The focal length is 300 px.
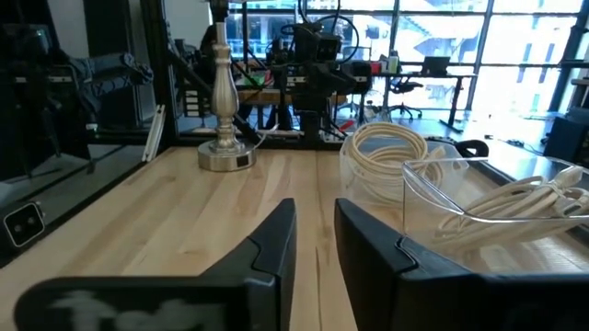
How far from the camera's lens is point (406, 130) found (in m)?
0.565

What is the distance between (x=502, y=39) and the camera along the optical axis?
4.171 meters

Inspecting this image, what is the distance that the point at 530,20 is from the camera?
4051 millimetres

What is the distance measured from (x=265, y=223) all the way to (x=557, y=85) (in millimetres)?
5671

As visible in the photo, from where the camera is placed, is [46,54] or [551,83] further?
[551,83]

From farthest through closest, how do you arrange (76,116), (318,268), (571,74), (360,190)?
(571,74), (76,116), (360,190), (318,268)

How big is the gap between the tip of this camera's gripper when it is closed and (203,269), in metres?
0.276

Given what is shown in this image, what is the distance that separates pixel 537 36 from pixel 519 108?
99.0cm

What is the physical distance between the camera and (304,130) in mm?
758

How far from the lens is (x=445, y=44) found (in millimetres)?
4299

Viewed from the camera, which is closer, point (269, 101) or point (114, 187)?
point (114, 187)

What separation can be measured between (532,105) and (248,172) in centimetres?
520.0

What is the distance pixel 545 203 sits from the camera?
0.912 ft

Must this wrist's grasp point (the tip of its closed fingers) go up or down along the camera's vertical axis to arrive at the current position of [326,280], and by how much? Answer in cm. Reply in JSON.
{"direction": "down", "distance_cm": 10.8}

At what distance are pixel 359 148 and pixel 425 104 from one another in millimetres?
4399

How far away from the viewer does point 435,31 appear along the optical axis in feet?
13.994

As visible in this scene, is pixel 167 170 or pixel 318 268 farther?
pixel 167 170

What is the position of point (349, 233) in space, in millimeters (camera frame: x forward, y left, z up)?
(87, -16, -20)

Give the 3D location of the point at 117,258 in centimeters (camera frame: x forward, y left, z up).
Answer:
(35.5, 21.1, -11.4)

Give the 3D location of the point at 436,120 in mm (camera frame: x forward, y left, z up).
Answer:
(4499, -2152, 648)

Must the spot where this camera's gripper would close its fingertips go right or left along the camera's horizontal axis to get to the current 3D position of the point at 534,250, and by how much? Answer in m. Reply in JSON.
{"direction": "right", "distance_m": 0.294}

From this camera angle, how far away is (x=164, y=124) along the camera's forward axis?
2.460 feet

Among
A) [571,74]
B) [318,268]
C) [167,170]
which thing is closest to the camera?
[318,268]

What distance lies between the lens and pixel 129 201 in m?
0.492

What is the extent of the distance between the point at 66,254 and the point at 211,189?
228 mm

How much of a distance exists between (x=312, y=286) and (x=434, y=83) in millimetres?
4748

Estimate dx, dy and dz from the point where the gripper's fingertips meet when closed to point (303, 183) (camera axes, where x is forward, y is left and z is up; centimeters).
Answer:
(46.1, -0.7, -1.9)
